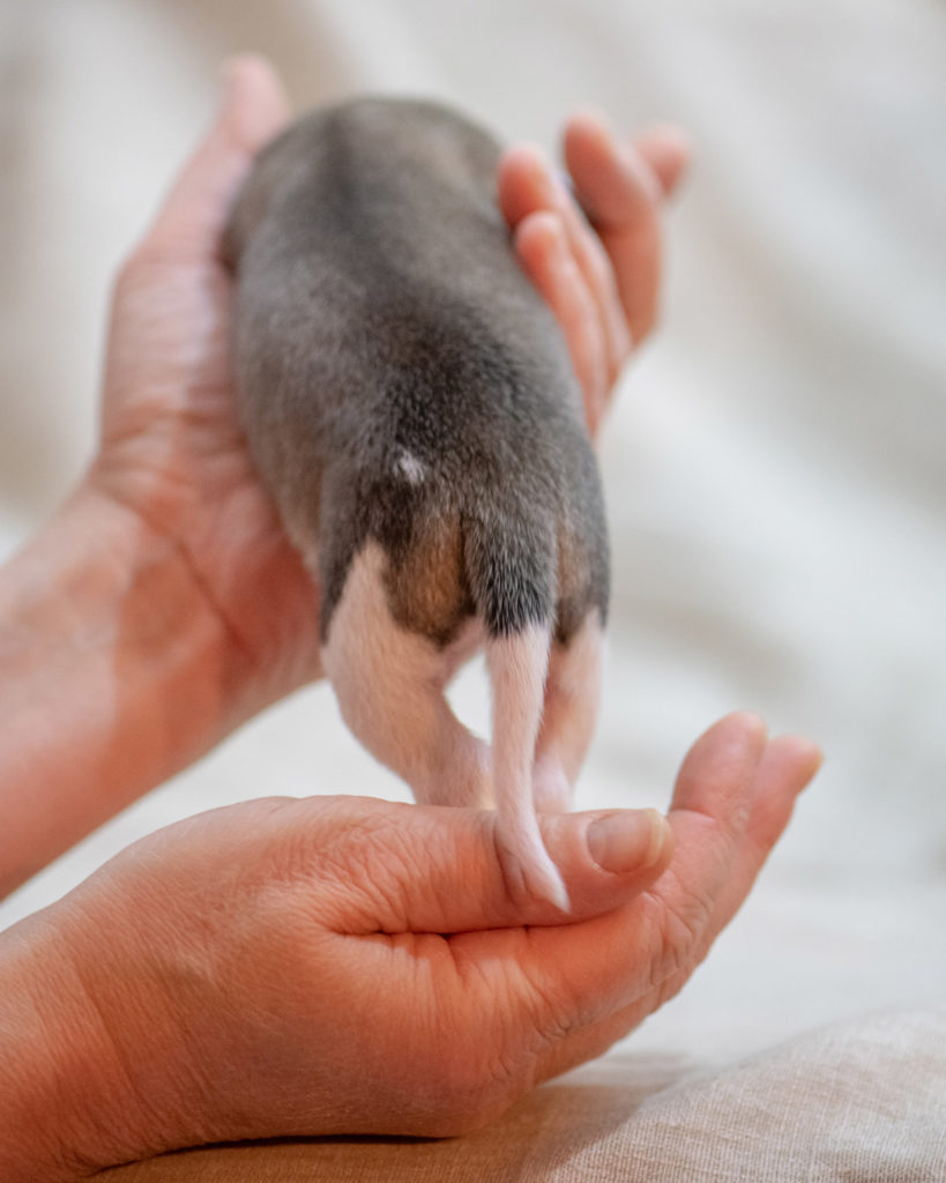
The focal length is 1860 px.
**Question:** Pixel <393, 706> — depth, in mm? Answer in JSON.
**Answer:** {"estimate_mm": 345}

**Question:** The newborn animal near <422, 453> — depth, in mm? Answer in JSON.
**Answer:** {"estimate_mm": 348}

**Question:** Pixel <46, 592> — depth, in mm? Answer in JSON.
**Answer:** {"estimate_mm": 455}

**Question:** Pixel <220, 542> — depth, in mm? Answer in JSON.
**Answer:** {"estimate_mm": 484}

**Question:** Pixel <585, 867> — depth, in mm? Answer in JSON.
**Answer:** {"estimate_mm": 316}

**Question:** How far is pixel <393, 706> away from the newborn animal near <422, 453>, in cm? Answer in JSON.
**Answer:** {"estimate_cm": 4.7}

